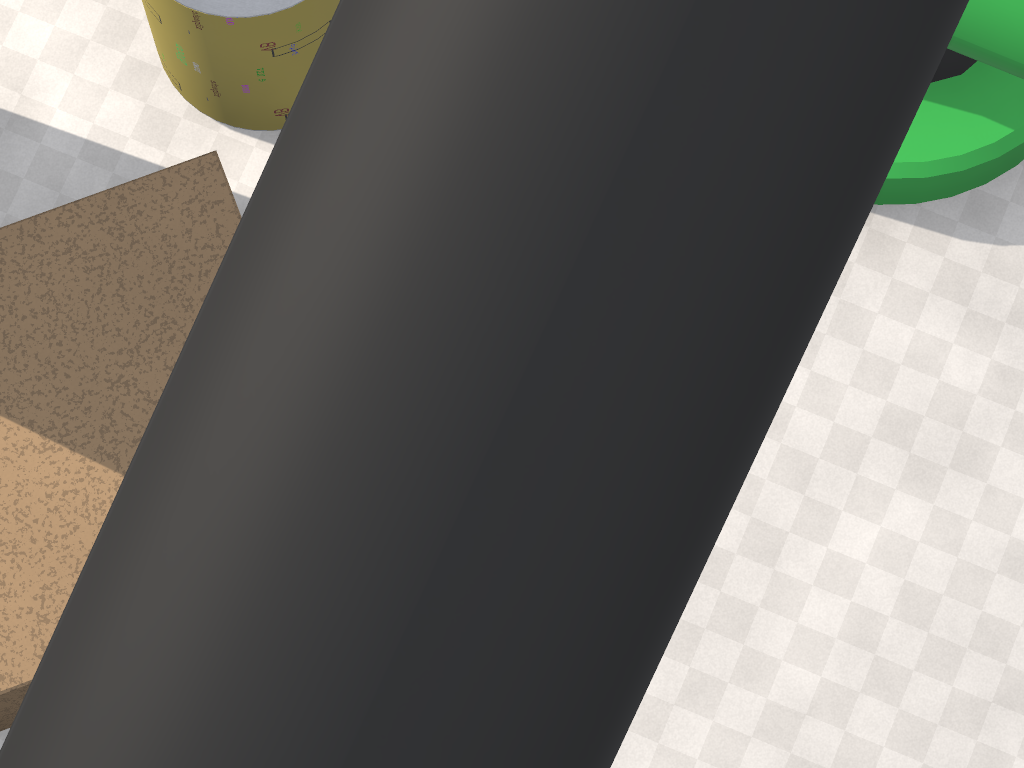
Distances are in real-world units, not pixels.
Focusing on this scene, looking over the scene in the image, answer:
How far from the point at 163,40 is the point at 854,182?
0.573 metres

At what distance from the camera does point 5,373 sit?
0.936 meters

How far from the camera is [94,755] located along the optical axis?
41.6 centimetres

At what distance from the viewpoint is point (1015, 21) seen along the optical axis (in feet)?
2.846

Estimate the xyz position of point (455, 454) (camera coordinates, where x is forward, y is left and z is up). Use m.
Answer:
(0.403, 0.007, -0.009)

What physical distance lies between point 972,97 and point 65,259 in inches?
11.45

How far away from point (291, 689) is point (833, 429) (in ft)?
1.961

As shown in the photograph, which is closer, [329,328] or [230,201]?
[329,328]

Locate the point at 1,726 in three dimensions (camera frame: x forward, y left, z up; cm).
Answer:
(95.6, 15.9, -10.6)

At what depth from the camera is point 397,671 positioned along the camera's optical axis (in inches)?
15.97

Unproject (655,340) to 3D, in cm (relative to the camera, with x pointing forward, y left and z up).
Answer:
(40.7, -1.9, 0.6)

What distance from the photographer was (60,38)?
3.353ft

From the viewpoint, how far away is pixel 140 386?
93.5 centimetres

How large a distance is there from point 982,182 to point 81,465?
30.6 cm

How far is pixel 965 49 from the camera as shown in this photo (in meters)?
0.898

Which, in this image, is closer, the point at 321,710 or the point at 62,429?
the point at 321,710

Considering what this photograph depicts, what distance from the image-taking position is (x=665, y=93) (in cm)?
40.0

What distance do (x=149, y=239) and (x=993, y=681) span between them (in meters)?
0.298

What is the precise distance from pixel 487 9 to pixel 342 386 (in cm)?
5.3

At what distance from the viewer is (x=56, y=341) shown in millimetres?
938
